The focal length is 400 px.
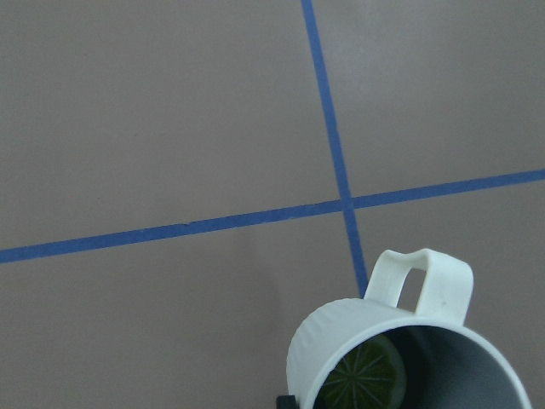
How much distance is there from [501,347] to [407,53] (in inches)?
10.78

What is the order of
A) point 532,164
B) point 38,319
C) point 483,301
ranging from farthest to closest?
point 532,164 > point 483,301 > point 38,319

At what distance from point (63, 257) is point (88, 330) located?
57 millimetres

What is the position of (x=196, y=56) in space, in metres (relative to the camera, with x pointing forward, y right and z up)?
(0.342, -0.066, 0.130)

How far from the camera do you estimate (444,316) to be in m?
0.179

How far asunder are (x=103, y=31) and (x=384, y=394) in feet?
1.129

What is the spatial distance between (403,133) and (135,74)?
237 mm

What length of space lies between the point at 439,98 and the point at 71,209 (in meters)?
0.333

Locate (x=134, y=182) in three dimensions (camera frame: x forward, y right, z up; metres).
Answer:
(0.313, -0.110, 0.019)

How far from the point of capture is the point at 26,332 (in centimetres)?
28.1

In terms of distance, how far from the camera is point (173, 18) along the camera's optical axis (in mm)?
346

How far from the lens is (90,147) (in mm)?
313

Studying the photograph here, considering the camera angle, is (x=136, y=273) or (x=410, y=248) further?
(x=410, y=248)

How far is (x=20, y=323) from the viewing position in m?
0.282

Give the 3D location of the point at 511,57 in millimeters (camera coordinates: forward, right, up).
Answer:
(390, 236, 148)

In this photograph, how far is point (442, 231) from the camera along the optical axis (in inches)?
13.49

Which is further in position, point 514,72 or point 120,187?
point 514,72

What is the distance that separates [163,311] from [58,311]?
0.075 m

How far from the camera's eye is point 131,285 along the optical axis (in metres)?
0.298

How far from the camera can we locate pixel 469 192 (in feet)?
1.162

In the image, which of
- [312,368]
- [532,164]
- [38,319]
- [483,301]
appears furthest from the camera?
[532,164]

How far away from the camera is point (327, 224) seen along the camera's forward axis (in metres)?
0.329

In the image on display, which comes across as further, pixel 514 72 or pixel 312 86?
pixel 514 72
